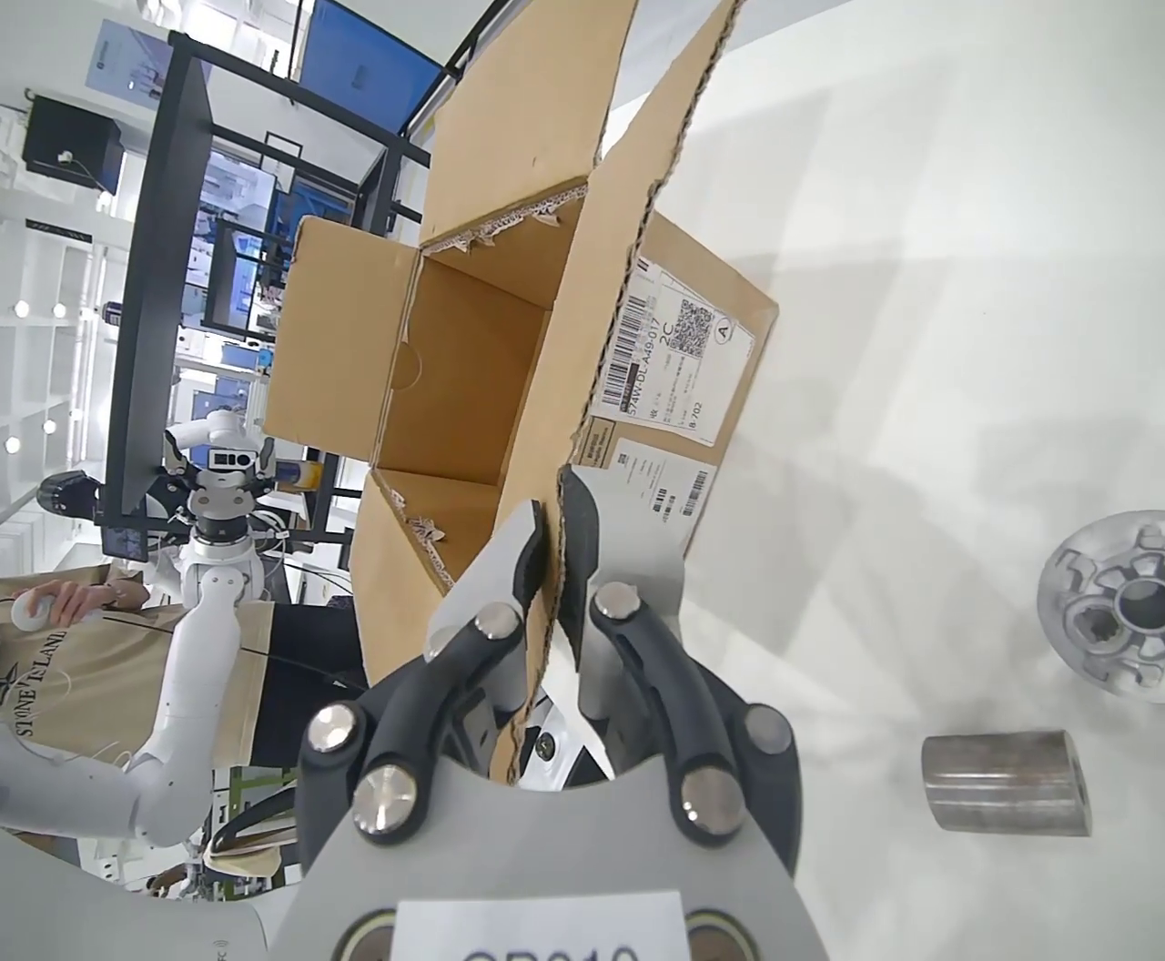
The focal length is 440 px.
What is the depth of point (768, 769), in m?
0.063
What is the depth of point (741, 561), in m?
0.292
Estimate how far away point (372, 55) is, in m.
2.670
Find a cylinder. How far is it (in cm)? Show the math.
Location: (1005, 782)
Endpoints: (1004, 732), (1008, 835)
Apparent span = √((1008 − 1004)² + (835 − 732)²) = 103 px
Actual span ≈ 3.7 cm
Distance from the camera = focal length × actual span / apparent span = 440 × 3.7 / 103 = 15.8 cm
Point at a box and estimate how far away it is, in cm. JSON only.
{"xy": [455, 345], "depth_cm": 47.3}
